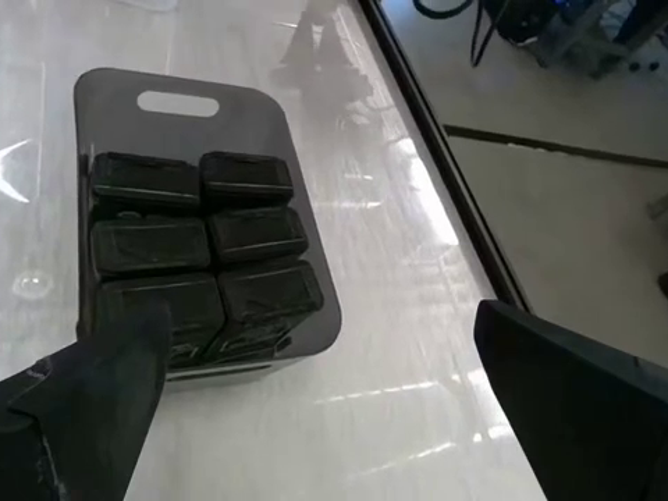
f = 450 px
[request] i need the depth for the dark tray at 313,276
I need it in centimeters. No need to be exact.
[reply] Approximately 26 centimeters.
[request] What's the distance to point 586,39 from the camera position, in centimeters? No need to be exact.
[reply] 284 centimeters.
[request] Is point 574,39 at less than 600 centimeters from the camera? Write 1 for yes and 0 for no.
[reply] 1
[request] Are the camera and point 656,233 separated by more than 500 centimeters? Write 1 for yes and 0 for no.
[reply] 0
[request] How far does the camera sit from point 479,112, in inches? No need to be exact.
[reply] Looks like 90 inches.
